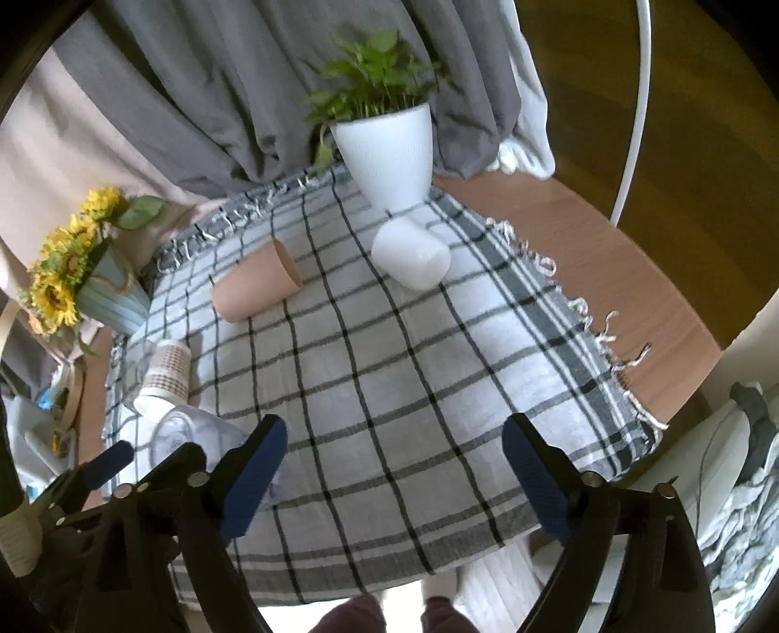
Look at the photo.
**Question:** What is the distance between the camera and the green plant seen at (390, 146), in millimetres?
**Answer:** Roughly 327mm.

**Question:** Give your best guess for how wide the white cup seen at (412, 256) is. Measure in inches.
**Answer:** Roughly 3.3in.

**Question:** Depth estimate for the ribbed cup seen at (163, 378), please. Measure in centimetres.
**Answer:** Roughly 27.0cm.

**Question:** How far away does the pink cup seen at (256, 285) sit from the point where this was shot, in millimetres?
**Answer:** Roughly 323mm.

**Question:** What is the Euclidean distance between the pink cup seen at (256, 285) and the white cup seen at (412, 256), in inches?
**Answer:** Roughly 7.2in.

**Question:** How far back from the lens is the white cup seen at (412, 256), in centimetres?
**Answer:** Roughly 28.9cm.

